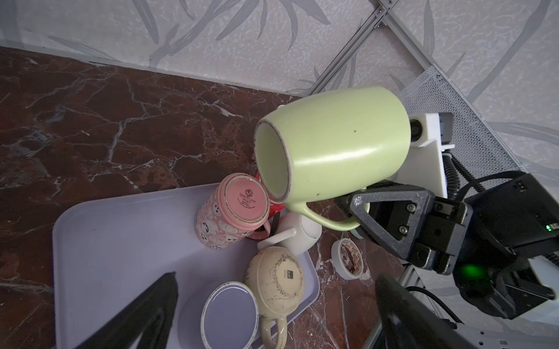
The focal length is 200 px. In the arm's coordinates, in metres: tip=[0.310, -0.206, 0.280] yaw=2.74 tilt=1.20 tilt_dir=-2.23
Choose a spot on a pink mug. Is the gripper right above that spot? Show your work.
Pink mug: pixel (233, 212)
Where the gripper would land: (170, 321)
Offset right in the image ≈ 0.027 m
Offset up in the image ≈ 0.108 m
Image right, in the arm's axes = (cos(yaw), sin(yaw)) = (cos(2.74), sin(2.74)) = (-0.920, 0.391)
Image up, in the arm's axes = (-sin(yaw), cos(yaw)) = (-0.391, -0.920)
Move = offset right × image right + offset up × image up = 0.027 × (-0.920, 0.391) + 0.108 × (-0.391, -0.920) = (-0.067, -0.089) m
New position = tip + move = (0.310, -0.206) + (-0.067, -0.089) = (0.243, -0.295) m
Distance to move = √((-0.067)² + (-0.089)²) = 0.111 m
Lined up (within 0.02 m)? 0.111 ≥ 0.02, so no
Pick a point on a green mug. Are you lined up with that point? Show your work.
Green mug: pixel (332, 142)
Where the gripper would land: (170, 321)
Offset right in the image ≈ 0.020 m
Offset up in the image ≈ 0.073 m
Image right, in the arm's axes = (cos(yaw), sin(yaw)) = (cos(2.74), sin(2.74)) = (-0.920, 0.391)
Image up, in the arm's axes = (-sin(yaw), cos(yaw)) = (-0.391, -0.920)
Move = offset right × image right + offset up × image up = 0.020 × (-0.920, 0.391) + 0.073 × (-0.391, -0.920) = (-0.047, -0.059) m
New position = tip + move = (0.310, -0.206) + (-0.047, -0.059) = (0.263, -0.265) m
Distance to move = √((-0.047)² + (-0.059)²) = 0.075 m
Lined up (within 0.02 m)? 0.075 ≥ 0.02, so no
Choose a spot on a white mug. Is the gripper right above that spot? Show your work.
White mug: pixel (300, 230)
Where the gripper would land: (170, 321)
Offset right in the image ≈ 0.157 m
Offset up in the image ≈ 0.120 m
Image right, in the arm's axes = (cos(yaw), sin(yaw)) = (cos(2.74), sin(2.74)) = (-0.920, 0.391)
Image up, in the arm's axes = (-sin(yaw), cos(yaw)) = (-0.391, -0.920)
Move = offset right × image right + offset up × image up = 0.157 × (-0.920, 0.391) + 0.120 × (-0.391, -0.920) = (-0.191, -0.049) m
New position = tip + move = (0.310, -0.206) + (-0.191, -0.049) = (0.119, -0.255) m
Distance to move = √((-0.191)² + (-0.049)²) = 0.197 m
Lined up (within 0.02 m)? 0.197 ≥ 0.02, so no
